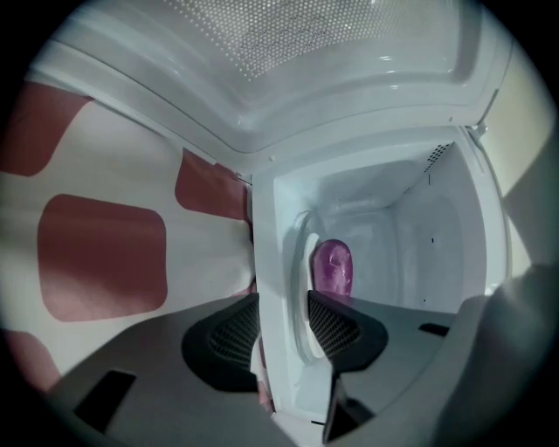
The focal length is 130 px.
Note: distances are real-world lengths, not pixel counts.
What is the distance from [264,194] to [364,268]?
31.8cm

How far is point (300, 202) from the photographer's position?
0.566ft

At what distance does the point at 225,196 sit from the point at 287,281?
0.103 meters

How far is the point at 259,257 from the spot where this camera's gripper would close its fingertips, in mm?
39

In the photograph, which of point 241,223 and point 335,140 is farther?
point 241,223

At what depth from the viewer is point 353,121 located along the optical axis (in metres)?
0.072

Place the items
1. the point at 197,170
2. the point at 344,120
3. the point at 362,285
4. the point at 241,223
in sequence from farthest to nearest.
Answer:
the point at 362,285, the point at 241,223, the point at 197,170, the point at 344,120

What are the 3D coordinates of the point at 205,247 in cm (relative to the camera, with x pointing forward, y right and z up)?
(10.0, -6.2, -1.9)

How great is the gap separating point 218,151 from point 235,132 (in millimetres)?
24

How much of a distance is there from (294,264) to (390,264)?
289 mm

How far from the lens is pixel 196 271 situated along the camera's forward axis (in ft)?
0.292

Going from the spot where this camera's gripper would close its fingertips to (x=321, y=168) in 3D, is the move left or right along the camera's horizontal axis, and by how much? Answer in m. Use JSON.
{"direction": "right", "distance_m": 0.031}

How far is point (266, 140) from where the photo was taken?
0.091 m

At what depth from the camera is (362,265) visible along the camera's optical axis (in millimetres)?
300

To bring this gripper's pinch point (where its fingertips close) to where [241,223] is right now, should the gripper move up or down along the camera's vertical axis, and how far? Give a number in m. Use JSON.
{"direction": "up", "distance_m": 0.055}

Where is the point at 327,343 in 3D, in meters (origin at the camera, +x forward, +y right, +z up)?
(0.067, 0.031, -0.079)

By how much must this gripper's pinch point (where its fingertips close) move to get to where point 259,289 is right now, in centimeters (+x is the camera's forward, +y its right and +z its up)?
(1.1, -2.8, -1.0)

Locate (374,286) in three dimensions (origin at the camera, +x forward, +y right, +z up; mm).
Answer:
(274, 237, -157)

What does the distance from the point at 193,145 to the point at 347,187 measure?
22.3 centimetres

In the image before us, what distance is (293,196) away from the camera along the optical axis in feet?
0.512

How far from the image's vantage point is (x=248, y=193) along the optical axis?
0.156 meters

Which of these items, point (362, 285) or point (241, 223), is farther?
point (362, 285)

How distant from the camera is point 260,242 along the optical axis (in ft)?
0.416

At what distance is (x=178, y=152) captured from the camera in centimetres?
8.3

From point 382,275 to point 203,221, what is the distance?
0.379m

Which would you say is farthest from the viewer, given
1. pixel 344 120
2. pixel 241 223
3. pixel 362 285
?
pixel 362 285
